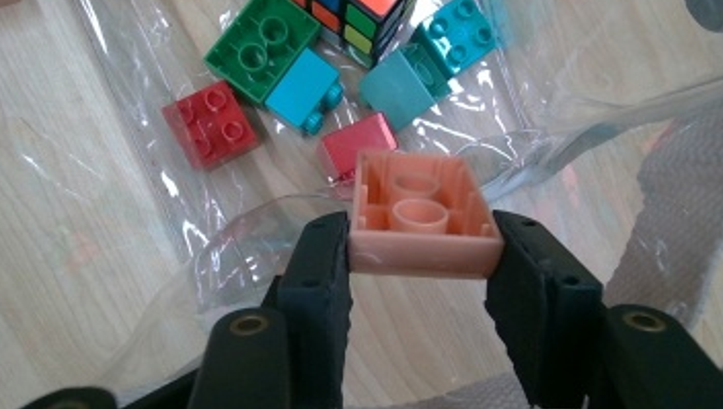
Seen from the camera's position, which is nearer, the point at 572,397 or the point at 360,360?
the point at 572,397

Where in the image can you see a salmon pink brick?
(420, 216)

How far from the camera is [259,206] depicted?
9.15 inches

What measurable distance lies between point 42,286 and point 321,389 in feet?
0.68

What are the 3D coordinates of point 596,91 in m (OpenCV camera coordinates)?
(0.138, -0.066, 0.257)

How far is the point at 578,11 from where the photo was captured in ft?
0.84

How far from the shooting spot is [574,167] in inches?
10.00

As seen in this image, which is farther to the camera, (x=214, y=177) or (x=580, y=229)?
(x=580, y=229)

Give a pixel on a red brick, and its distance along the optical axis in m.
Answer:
(210, 124), 0.211 m

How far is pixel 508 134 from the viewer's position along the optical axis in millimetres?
248

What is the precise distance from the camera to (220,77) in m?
0.23

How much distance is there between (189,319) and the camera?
22.8 centimetres

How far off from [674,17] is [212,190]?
0.29 meters

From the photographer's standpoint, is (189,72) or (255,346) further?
(189,72)

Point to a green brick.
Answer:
(263, 44)

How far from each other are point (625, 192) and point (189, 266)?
0.813ft

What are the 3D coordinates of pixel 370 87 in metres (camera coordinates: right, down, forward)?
(0.005, -0.057, 0.220)

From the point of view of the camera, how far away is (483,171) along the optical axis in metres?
0.25

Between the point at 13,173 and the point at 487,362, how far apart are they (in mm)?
258

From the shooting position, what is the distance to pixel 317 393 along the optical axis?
0.241 feet
